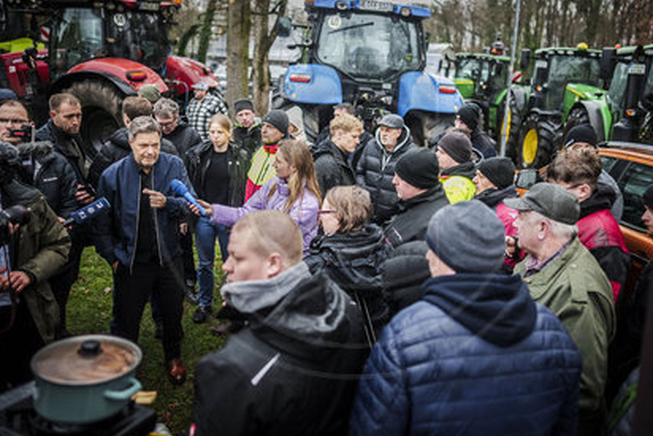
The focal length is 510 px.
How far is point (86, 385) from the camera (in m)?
1.468
